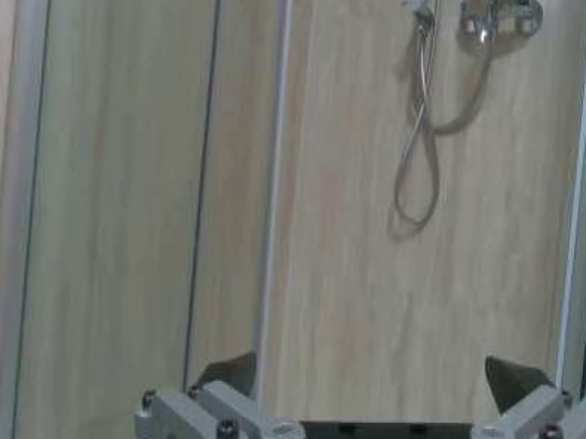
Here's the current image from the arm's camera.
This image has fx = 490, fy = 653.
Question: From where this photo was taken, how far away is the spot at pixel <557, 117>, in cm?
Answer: 107 cm.

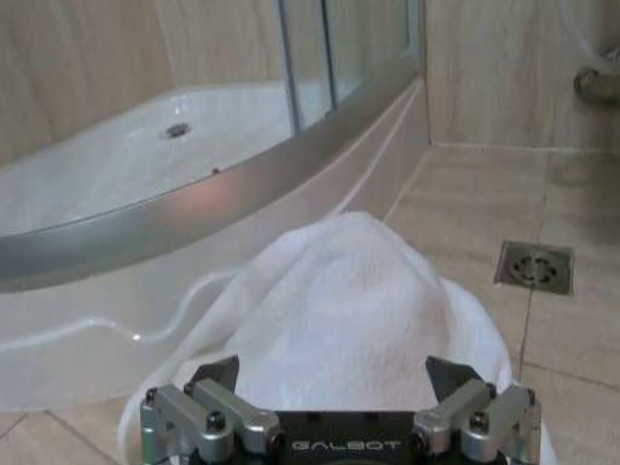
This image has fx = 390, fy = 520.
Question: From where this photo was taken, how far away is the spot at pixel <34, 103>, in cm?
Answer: 97 cm.

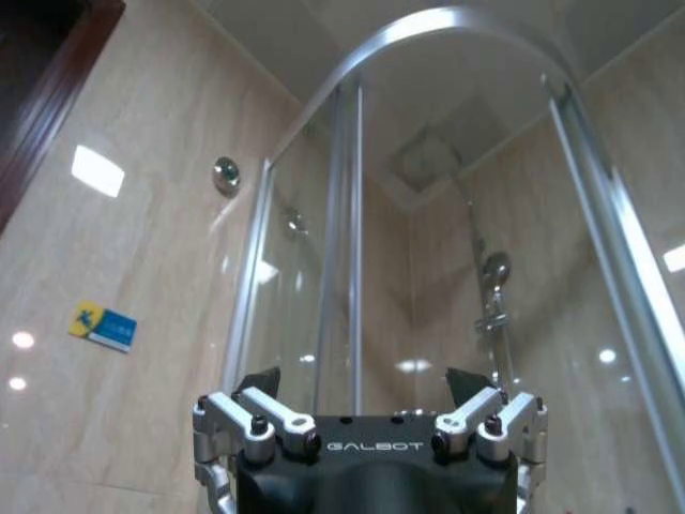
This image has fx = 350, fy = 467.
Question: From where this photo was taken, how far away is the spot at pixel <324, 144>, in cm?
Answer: 102 cm.

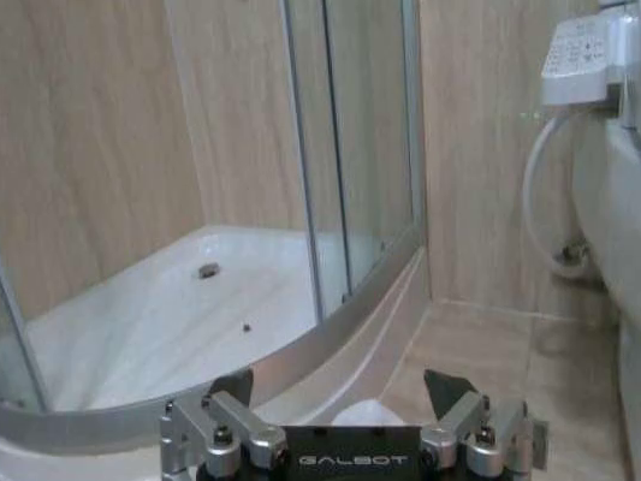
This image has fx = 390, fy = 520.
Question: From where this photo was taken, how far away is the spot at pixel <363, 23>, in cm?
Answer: 78 cm.

